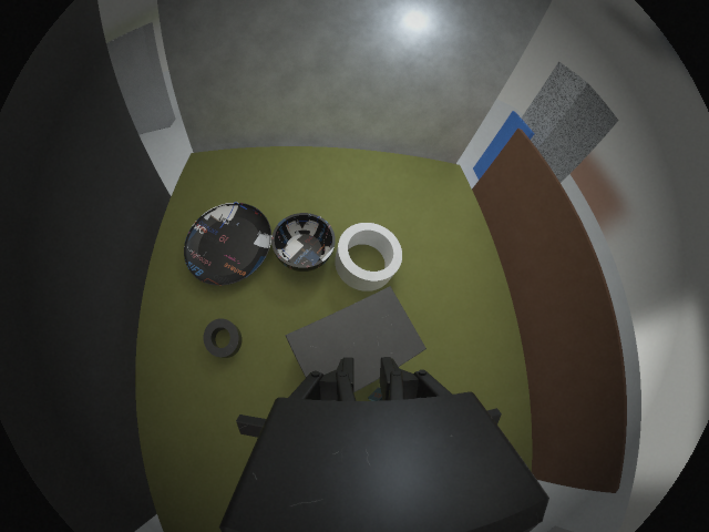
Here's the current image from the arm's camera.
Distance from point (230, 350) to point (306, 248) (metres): 0.212 m
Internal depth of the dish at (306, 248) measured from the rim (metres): 0.038 m
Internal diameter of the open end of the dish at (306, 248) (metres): 0.094 m
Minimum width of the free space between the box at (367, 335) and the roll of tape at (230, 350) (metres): 0.086 m
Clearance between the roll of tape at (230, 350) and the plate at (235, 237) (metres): 0.055 m
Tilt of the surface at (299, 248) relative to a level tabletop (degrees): 0°
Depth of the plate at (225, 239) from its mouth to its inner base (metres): 0.015 m
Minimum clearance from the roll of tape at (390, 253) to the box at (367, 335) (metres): 0.053 m
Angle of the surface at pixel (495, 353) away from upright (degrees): 90°
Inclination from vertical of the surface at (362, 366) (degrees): 90°
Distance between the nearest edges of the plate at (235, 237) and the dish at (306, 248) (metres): 0.008 m
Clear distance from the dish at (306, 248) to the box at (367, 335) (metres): 0.100 m
